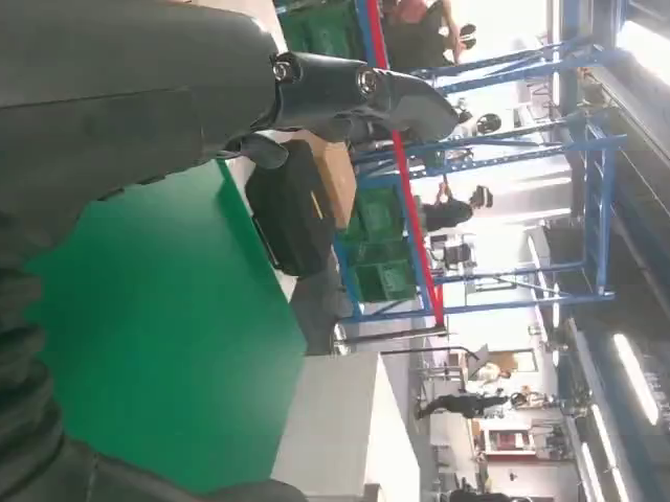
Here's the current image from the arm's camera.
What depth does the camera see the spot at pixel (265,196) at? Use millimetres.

872

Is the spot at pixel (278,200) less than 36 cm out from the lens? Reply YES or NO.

NO

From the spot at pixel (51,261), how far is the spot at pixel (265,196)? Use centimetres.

45

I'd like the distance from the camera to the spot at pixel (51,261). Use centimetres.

47

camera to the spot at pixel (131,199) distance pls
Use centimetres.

60

